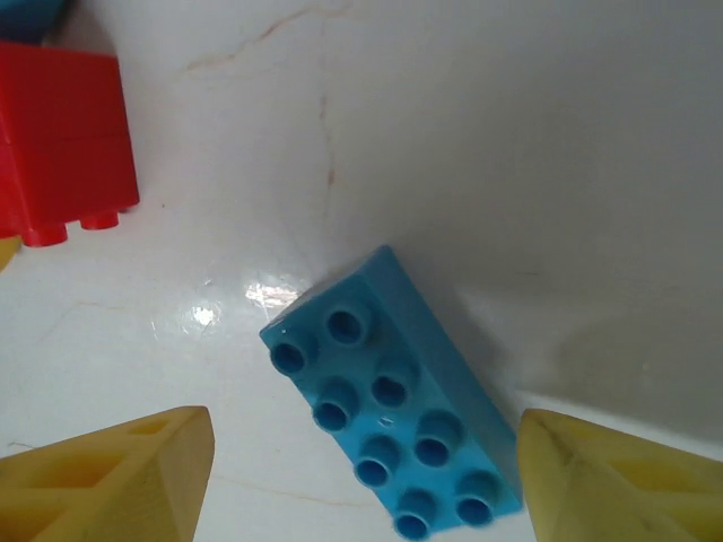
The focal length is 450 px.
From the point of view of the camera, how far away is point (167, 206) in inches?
4.80

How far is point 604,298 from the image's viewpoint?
0.303 ft

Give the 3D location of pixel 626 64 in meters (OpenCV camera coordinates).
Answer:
(0.047, -0.037, 0.078)

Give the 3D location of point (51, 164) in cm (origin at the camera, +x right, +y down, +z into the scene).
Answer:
(-6.9, -2.4, 9.9)

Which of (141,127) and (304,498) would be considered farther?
(304,498)

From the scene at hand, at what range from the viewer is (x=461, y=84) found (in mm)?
88

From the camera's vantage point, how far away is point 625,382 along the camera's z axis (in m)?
0.097

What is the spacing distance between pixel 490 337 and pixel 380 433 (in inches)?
1.33

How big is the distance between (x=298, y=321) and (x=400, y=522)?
0.054 meters

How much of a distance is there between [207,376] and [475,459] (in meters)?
0.086

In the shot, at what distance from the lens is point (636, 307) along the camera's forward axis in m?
0.091

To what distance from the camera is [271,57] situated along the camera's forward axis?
0.099 m

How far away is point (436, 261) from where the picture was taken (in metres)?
0.102

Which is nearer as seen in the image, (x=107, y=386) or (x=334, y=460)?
(x=334, y=460)

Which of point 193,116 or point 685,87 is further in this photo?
point 193,116

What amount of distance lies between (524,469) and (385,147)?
74 millimetres

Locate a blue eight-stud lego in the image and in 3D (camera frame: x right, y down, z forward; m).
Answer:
[395, 396], at (0.008, 0.027, 0.094)

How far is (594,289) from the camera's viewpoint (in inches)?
3.64
